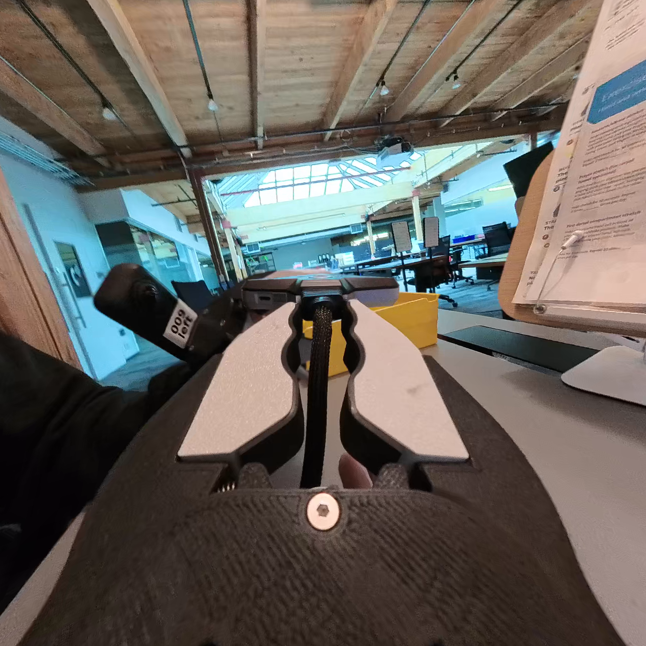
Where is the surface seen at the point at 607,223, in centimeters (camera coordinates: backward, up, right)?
(-27.9, 10.2, 29.3)

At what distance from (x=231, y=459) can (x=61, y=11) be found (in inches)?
164.53

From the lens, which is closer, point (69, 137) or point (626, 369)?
point (626, 369)

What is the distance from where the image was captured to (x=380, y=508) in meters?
0.050

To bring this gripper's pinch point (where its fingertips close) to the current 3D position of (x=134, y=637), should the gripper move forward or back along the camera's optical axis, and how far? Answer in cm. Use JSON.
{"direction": "back", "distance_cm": 10.7}

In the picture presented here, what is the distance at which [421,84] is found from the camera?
13.418ft

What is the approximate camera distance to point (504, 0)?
2809 millimetres

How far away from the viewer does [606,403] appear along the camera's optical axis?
29.1 cm

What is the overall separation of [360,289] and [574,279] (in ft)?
0.923

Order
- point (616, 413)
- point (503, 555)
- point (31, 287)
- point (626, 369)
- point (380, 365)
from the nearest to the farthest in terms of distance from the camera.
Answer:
1. point (503, 555)
2. point (380, 365)
3. point (616, 413)
4. point (626, 369)
5. point (31, 287)

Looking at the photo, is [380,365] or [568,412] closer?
[380,365]

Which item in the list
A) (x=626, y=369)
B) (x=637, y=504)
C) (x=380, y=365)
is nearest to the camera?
(x=380, y=365)

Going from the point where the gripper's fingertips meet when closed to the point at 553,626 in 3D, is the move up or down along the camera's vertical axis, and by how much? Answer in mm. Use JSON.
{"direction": "down", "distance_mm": 51}

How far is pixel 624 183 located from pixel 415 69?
525.4 cm

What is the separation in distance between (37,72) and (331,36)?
3190 mm

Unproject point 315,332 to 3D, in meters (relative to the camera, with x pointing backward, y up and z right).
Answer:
(-0.124, -0.004, -0.004)

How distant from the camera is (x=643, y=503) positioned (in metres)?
0.186

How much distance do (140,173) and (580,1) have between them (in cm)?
636.2

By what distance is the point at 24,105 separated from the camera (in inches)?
115.18

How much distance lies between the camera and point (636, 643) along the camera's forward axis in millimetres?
127

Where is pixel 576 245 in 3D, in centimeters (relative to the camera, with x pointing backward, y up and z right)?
(-29.9, 8.6, 28.0)

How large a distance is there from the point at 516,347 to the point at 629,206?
26.1 centimetres

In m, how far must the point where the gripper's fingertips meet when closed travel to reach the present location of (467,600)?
0.117

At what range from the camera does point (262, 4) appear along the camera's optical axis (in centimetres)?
232.3

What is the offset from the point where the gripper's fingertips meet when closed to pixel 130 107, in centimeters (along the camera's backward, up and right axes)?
(-344.8, 285.3, -255.3)

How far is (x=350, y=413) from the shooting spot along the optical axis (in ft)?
0.241

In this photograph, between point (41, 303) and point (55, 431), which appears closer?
point (55, 431)
